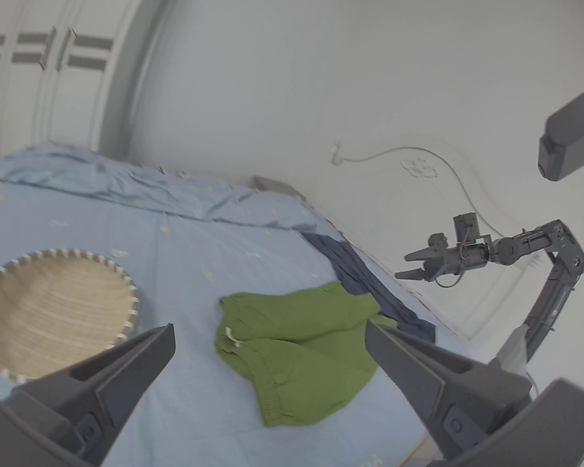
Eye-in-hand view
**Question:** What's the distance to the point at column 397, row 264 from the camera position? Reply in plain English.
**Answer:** Looking through the camera, the point at column 397, row 264 is about 104.4 cm away.

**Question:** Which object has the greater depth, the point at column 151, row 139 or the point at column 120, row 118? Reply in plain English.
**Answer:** Seen from the camera, of the point at column 151, row 139 and the point at column 120, row 118 the further one is the point at column 151, row 139.

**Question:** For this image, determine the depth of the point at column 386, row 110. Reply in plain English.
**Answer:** As far as I can tell, the point at column 386, row 110 is 115.2 cm from the camera.

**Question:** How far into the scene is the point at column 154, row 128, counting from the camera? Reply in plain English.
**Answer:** The point at column 154, row 128 is at a depth of 130.4 cm.

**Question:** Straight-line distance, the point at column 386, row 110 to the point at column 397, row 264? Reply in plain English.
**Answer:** The distance of the point at column 386, row 110 from the point at column 397, row 264 is about 94.0 cm.

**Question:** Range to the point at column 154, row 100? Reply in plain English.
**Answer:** From the viewpoint of this photo, the point at column 154, row 100 is 119.3 cm away.

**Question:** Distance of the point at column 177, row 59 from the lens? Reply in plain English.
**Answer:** The distance from the camera to the point at column 177, row 59 comes out to 111.1 cm.

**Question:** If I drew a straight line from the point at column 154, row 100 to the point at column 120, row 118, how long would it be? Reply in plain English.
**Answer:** The Euclidean distance from the point at column 154, row 100 to the point at column 120, row 118 measures 29.9 cm.

